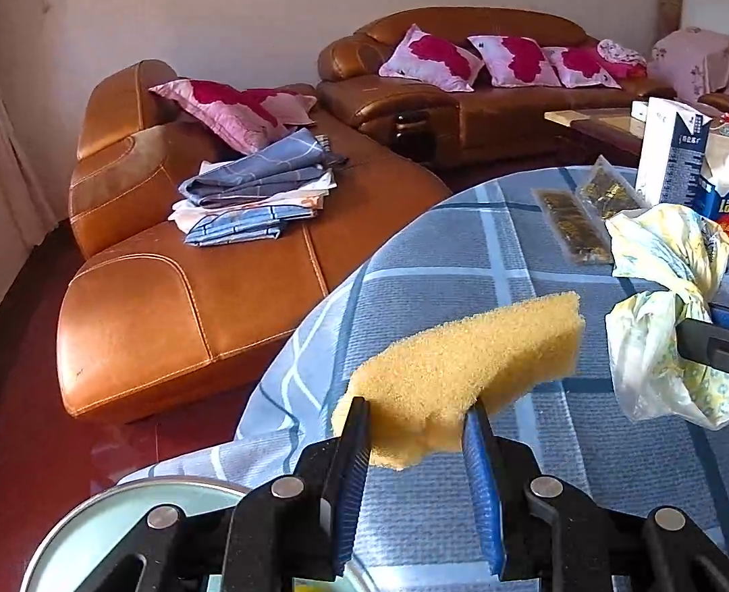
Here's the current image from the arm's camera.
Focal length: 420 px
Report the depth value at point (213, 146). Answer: about 1.24 m
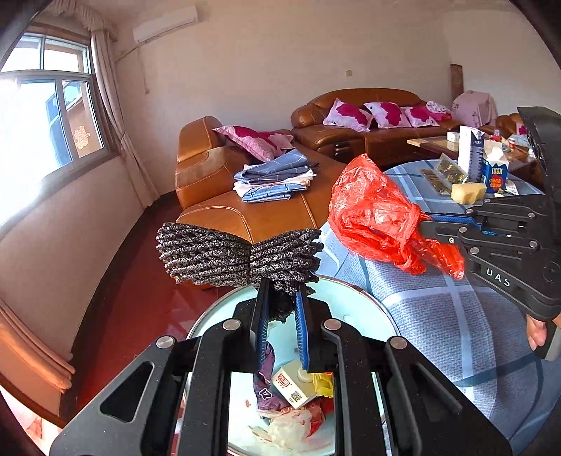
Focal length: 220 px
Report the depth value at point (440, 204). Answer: about 0.30 m
